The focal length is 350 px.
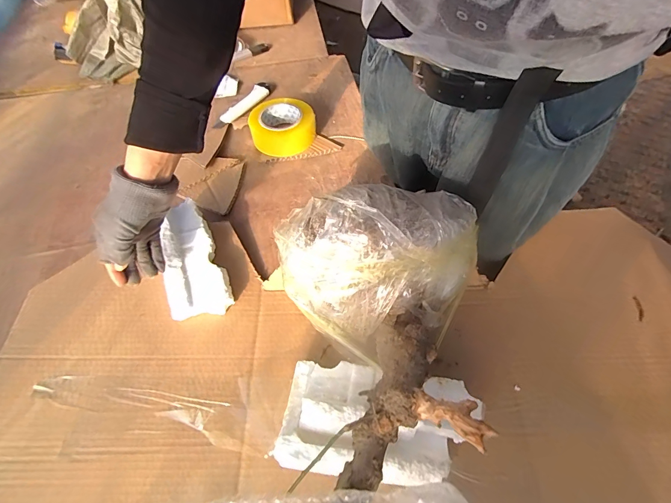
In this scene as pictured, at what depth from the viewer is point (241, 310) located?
495 mm

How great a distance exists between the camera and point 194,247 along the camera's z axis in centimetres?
50.5

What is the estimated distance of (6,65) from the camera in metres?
0.900

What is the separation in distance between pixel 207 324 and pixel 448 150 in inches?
15.52

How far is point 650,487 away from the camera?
1.251 ft

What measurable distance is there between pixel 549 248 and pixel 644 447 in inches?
10.22

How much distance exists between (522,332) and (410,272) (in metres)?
0.213

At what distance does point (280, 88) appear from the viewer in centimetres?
79.8

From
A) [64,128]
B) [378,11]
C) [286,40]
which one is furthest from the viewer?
[286,40]

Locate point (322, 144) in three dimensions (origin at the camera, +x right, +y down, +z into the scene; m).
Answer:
(-0.026, -0.212, 0.686)

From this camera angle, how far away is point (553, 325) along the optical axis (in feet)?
1.534

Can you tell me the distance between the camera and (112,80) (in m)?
0.844

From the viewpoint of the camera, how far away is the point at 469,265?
400mm

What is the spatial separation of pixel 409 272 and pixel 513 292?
0.710 feet

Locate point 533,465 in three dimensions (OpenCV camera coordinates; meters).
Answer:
(0.220, 0.238, 0.387)

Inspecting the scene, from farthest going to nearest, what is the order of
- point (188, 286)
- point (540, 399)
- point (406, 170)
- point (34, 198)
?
point (34, 198) → point (406, 170) → point (188, 286) → point (540, 399)

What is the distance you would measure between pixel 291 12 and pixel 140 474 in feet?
3.590

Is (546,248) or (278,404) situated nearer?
(278,404)

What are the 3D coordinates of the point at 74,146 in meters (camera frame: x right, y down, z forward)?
(-0.547, -0.220, 0.727)

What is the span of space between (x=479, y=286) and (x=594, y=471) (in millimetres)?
240

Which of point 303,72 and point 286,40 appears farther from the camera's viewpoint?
point 286,40

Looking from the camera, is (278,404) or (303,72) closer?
(278,404)

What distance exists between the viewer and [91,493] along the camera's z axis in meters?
0.381
